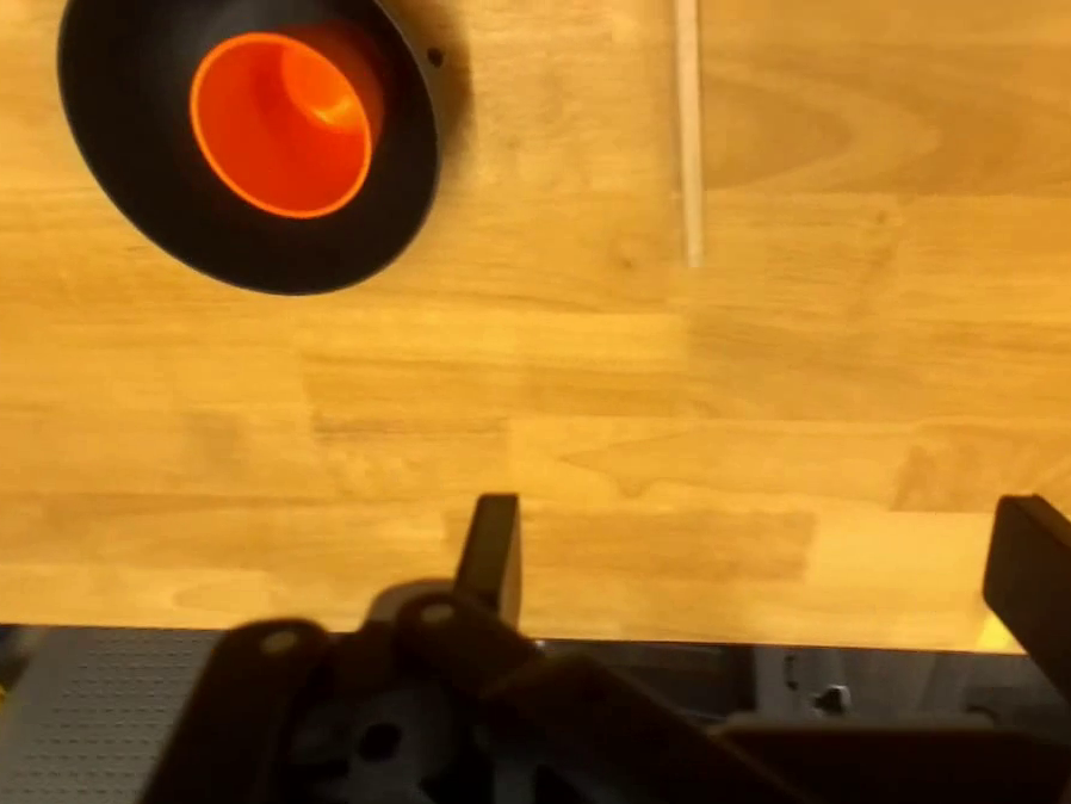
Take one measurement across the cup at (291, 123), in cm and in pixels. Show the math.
Real span: about 9.2 cm
Edges: (194, 133), (383, 115)
Span in the image = sqrt((383 - 194)^2 + (133 - 115)^2) = 190 px
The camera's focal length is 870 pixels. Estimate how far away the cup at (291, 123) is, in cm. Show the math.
Distance from the camera = focal length * real span / span in the image = 870 * 9.2 / 190 = 42.1 cm
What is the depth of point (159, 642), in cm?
137.3
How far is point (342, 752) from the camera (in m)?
0.11
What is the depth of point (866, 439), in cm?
57.9
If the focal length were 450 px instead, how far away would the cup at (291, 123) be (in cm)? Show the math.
Distance from the camera = focal length * real span / span in the image = 450 * 9.2 / 190 = 21.8 cm
